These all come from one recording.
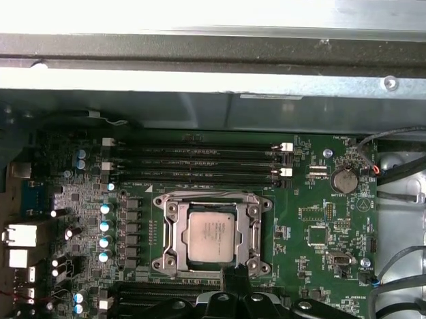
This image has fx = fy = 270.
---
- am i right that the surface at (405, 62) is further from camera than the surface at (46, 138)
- nope
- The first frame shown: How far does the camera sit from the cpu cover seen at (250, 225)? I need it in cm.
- 23 centimeters
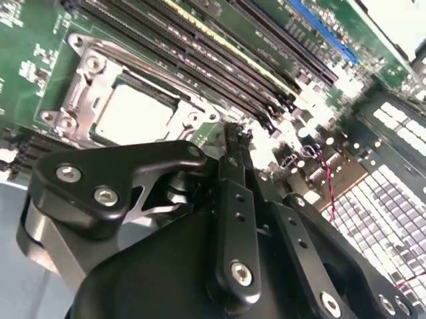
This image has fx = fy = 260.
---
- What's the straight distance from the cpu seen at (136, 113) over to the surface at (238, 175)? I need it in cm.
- 9 centimeters
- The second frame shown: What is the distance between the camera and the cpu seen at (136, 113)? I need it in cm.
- 17 centimeters
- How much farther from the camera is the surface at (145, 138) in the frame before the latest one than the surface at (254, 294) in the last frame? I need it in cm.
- 18 centimeters
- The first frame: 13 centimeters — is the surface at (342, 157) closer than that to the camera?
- nope
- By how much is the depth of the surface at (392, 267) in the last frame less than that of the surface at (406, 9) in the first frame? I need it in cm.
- 9 centimeters
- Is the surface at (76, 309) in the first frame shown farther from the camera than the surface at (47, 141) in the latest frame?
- yep
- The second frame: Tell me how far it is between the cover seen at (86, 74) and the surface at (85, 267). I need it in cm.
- 13 centimeters
